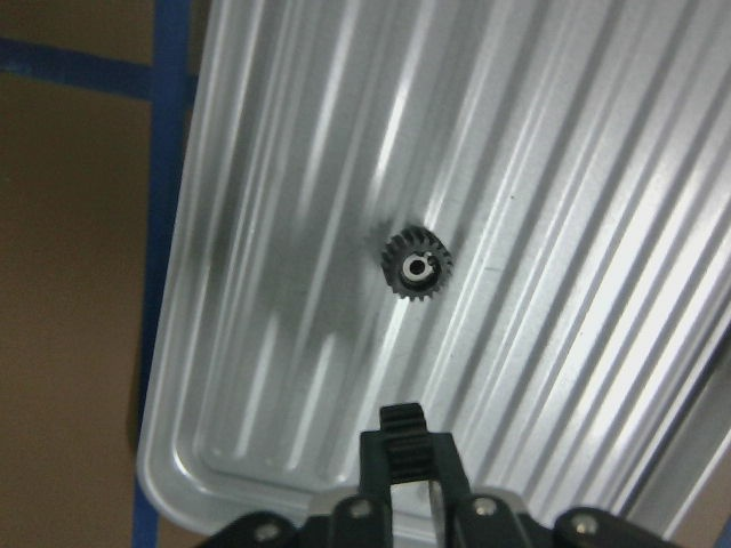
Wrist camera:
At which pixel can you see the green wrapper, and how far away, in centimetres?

I can't find the green wrapper in this picture.

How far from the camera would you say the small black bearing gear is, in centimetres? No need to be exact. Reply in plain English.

17 centimetres from the camera.

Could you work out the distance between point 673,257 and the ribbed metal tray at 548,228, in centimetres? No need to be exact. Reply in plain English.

I'd say 4 centimetres.

